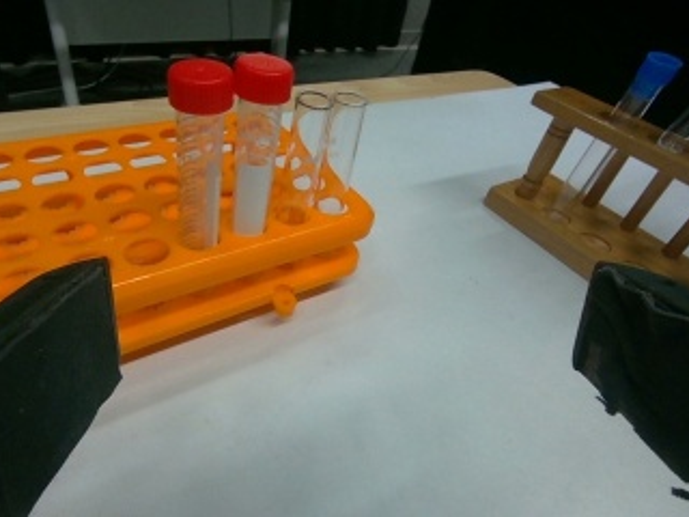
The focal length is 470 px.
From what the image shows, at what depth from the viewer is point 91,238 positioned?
183 mm

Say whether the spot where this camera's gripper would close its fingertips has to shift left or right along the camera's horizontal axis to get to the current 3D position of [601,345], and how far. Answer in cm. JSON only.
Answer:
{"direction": "right", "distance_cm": 4.4}

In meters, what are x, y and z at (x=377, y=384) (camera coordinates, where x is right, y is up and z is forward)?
(0.015, -0.057, 0.214)

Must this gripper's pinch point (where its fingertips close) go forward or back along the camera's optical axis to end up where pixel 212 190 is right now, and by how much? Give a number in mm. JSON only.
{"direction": "forward", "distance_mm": 58}

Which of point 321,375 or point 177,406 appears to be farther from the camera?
point 321,375

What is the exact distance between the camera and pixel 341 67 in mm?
2321

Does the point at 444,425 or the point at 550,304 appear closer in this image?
the point at 444,425

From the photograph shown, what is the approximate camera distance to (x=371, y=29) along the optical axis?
2458 millimetres

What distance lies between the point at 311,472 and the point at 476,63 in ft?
5.009

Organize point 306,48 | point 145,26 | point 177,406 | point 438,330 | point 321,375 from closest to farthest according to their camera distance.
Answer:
point 177,406 → point 321,375 → point 438,330 → point 145,26 → point 306,48

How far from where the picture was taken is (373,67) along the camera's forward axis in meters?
2.401

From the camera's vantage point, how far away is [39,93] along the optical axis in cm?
160.9

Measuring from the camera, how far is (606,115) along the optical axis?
28.8cm

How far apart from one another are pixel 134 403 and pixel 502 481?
0.151 m

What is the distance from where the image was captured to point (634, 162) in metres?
0.453

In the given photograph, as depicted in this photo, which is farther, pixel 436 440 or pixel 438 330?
pixel 438 330

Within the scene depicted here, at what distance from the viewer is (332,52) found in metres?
2.428

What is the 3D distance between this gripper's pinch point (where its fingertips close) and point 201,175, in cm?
8.1

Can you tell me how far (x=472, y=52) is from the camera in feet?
4.780

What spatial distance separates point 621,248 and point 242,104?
26.3 centimetres

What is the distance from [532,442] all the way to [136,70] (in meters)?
2.103

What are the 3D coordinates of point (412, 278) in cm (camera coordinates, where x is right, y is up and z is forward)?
(3.8, -1.2, 27.5)

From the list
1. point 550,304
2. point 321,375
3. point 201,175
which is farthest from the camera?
point 550,304

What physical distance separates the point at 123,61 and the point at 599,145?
2080mm

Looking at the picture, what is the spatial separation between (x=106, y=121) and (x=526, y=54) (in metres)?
1.204

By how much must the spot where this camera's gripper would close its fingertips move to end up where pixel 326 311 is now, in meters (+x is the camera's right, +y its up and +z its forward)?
(-0.009, -0.020, 0.128)

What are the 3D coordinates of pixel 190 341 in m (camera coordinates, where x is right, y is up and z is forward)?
(-0.071, -0.038, 0.211)
